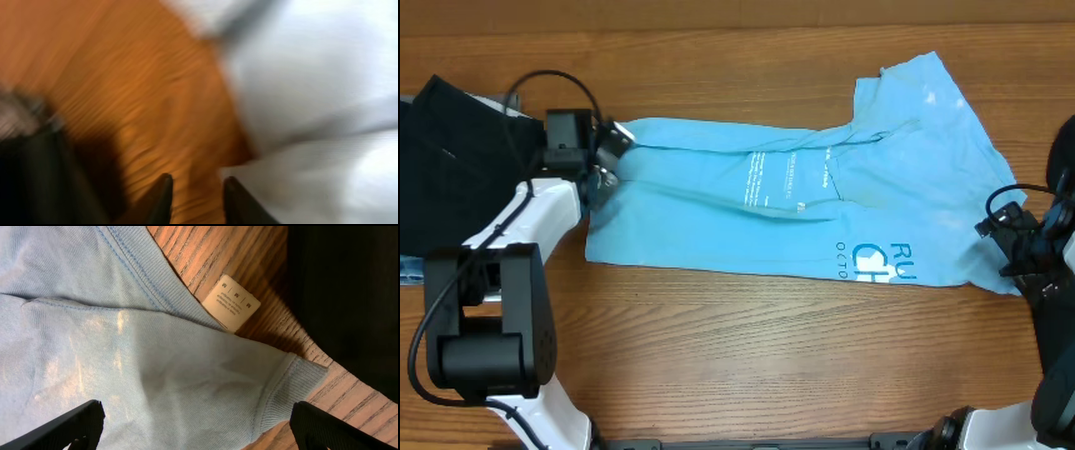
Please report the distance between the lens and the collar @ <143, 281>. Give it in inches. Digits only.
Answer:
5
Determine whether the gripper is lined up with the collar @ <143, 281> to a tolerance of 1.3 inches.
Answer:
No.
